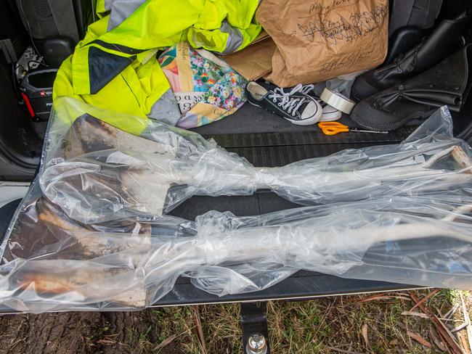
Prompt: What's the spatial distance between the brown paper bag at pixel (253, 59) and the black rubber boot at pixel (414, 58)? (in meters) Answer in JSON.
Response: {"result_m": 0.50}

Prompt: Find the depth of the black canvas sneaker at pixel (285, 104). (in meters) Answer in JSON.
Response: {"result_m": 1.94}

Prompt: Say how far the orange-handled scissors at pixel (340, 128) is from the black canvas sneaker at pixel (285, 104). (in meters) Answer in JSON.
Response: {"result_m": 0.19}

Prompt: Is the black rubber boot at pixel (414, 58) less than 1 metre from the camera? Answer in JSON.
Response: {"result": false}

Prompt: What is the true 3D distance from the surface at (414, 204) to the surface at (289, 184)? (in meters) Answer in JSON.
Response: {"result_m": 0.33}

